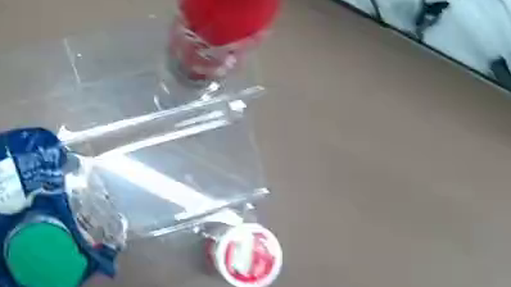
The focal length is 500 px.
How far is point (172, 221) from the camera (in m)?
0.437
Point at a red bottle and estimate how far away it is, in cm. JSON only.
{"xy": [229, 4], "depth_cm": 23.3}
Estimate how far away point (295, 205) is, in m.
0.536
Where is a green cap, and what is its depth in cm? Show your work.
Pixel: (46, 260)
Endpoints: (4, 252), (86, 259)
Size in pixels = √((86 - 4)² + (259 - 252)²) = 82 px
Physical size ≈ 3.6 cm
Distance = focal length × physical size / size in pixels = 500 × 3.6 / 82 = 22.0 cm
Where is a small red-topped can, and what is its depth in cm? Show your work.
Pixel: (245, 253)
Endpoints: (216, 267), (280, 246)
Size in pixels = √((280 - 216)² + (267 - 246)²) = 67 px
Physical size ≈ 5.8 cm
Distance = focal length × physical size / size in pixels = 500 × 5.8 / 67 = 43.3 cm
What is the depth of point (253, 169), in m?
0.441
